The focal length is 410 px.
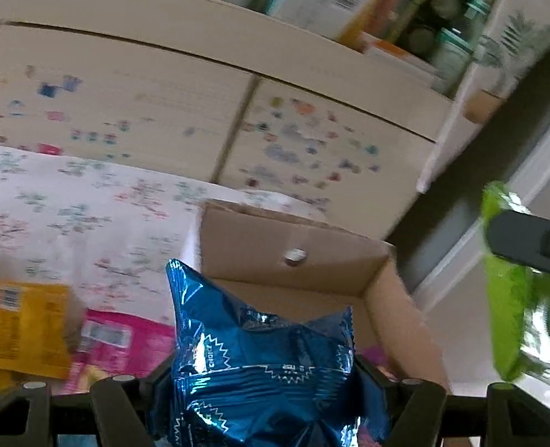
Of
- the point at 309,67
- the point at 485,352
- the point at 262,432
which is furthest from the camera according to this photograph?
the point at 485,352

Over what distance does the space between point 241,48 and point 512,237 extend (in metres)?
0.315

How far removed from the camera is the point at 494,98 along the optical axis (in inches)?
16.41

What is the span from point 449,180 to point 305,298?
1.136ft

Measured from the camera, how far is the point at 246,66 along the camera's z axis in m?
0.380

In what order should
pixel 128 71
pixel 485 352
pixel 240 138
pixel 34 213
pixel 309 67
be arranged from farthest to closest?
pixel 485 352
pixel 240 138
pixel 309 67
pixel 128 71
pixel 34 213

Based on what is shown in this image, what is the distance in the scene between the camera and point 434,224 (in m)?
0.599

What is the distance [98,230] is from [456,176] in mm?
493

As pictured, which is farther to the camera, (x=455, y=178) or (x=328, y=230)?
(x=455, y=178)

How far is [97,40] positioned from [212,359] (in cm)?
33.8

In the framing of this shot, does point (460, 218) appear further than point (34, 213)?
Yes

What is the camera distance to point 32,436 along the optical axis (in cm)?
6.2

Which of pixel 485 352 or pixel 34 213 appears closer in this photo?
pixel 34 213

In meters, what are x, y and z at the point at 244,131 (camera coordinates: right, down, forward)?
(-0.032, -0.098, 0.429)

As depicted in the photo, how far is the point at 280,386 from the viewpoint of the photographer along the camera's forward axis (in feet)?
0.355

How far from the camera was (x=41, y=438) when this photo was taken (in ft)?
0.202

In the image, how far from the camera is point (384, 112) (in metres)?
0.439

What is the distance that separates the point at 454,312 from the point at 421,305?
0.058 metres

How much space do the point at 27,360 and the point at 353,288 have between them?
299 millimetres

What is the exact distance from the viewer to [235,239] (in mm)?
326

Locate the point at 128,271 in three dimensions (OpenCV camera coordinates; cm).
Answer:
(-12.3, 3.9, 32.7)

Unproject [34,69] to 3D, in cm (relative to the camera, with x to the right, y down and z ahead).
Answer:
(-23.3, -15.7, 33.2)

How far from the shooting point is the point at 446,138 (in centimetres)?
43.1
